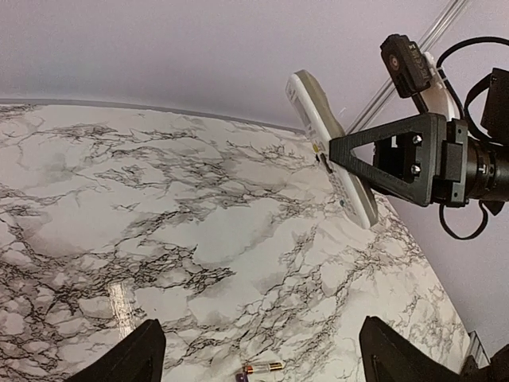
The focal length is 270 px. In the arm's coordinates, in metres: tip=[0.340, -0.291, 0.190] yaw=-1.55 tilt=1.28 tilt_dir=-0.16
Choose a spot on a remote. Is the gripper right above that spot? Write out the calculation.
Remote: pixel (305, 93)
Where the gripper would land: (166, 377)
Error right in the picture ≈ 0.013 m
Error up in the picture ≈ 0.150 m
Picture right, in the arm's axes = (cos(yaw), sin(yaw)) = (cos(-1.55), sin(-1.55)) = (0.021, -1.000)
Picture up, in the arm's axes = (-sin(yaw), cos(yaw)) = (1.000, 0.021)
Move = error right × picture right + error up × picture up = 0.013 × (0.021, -1.000) + 0.150 × (1.000, 0.021) = (0.150, -0.010) m
Goal = tip + move = (0.340, -0.291) + (0.150, -0.010) = (0.490, -0.301) m
Length of the move = √(0.150² + (-0.010)²) = 0.150 m
Lined up (within 0.02 m)? 0.150 ≥ 0.02, so no
